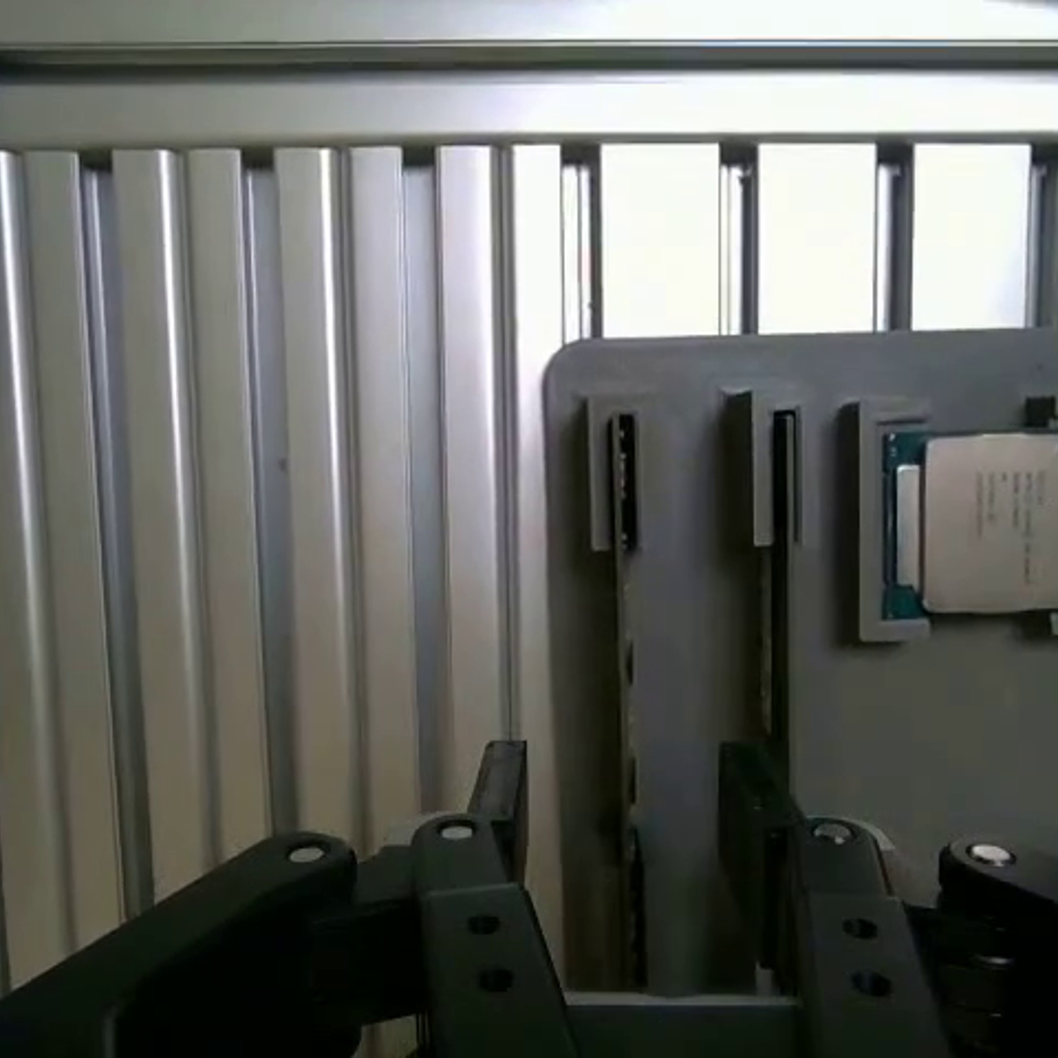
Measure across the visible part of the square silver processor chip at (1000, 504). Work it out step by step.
True size ≈ 4.2 cm
Opposite edges: (1000, 435), (1000, 611)
Apparent size = 611 - 435 = 176 px
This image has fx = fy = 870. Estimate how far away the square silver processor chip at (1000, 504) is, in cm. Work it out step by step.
Depth = focal length * true size / apparent size = 870 * 4.2 / 176 = 20.8 cm
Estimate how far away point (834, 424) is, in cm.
21.5
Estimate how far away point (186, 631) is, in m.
0.23
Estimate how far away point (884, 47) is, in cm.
21.7
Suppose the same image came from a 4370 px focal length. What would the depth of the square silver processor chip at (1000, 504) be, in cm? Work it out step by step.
Depth = focal length * true size / apparent size = 4370 * 4.2 / 176 = 104.3 cm
